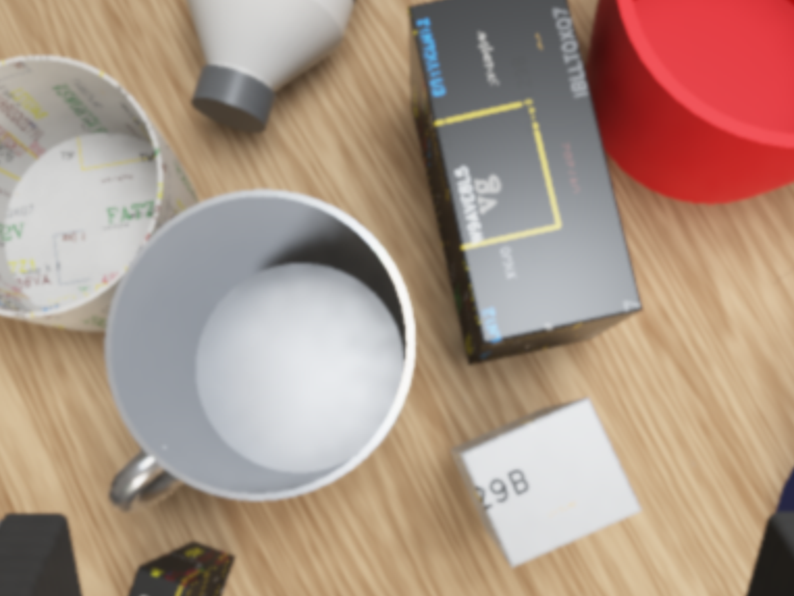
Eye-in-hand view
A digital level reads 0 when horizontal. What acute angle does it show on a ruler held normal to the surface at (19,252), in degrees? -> 89
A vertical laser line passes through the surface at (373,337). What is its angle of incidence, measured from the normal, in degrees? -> 0
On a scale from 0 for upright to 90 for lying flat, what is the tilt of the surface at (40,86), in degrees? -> 1
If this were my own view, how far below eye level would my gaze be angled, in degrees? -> 81
